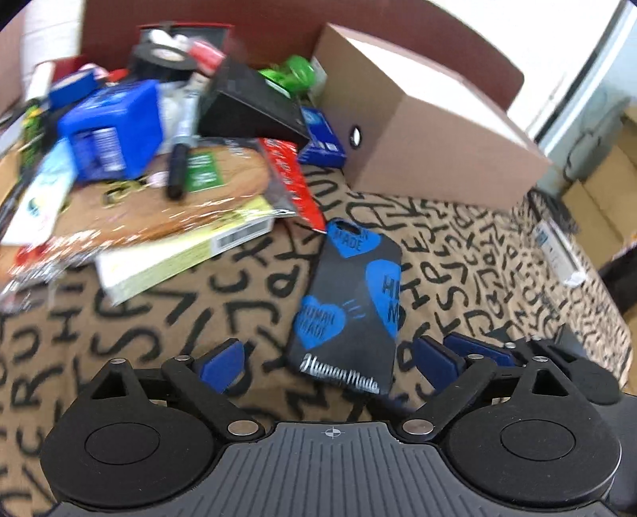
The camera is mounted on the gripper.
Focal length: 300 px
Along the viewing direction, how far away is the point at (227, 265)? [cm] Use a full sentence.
The distance between the lens and the point at (227, 265) is 18.4 cm.
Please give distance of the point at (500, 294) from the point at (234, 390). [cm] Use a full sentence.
The vector from the point at (500, 294) to the point at (234, 390) has a length of 27.2 cm.
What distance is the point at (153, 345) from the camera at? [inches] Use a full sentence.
The distance from the camera to the point at (153, 345) is 5.4 in.
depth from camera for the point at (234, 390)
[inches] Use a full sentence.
In this image, the depth of the point at (234, 390) is roughly 5.6 in.
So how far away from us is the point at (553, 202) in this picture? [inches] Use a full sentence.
Measured from the camera, the point at (553, 202) is 20.0 in away.
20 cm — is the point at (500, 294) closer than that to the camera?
Nope.
